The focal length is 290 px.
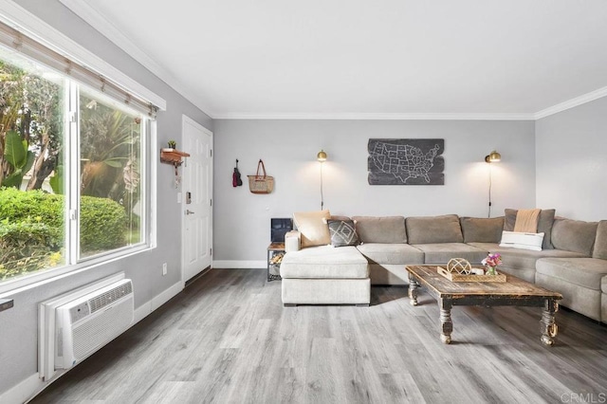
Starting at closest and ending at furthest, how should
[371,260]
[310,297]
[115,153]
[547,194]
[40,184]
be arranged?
[40,184] → [115,153] → [310,297] → [371,260] → [547,194]

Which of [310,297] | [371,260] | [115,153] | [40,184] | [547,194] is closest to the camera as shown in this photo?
[40,184]

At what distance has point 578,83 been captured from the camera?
11.0 ft

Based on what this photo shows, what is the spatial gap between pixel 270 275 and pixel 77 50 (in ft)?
10.1

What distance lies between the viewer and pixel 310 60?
2779 mm

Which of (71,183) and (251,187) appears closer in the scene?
(71,183)

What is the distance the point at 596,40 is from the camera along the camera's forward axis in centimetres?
241

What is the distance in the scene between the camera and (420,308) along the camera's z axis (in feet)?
9.95

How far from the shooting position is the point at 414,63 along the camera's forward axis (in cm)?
284

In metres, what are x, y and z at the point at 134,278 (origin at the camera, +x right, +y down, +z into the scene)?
(-1.55, 0.70, 2.65)

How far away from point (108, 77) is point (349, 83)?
2.37 m

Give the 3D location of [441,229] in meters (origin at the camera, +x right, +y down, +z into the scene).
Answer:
(2.01, 0.41, 4.21)

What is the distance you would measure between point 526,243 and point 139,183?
466 cm

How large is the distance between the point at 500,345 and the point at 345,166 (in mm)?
3031

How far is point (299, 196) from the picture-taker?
4.62 metres

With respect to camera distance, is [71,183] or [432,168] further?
[432,168]

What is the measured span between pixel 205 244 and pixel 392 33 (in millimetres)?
3585

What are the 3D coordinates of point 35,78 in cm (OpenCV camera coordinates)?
(-168, -78, 181)

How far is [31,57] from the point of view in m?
1.67

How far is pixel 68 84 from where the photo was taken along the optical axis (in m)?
2.05

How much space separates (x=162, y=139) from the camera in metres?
3.17

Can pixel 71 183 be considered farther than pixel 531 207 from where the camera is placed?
No

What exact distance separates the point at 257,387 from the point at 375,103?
3.67 meters
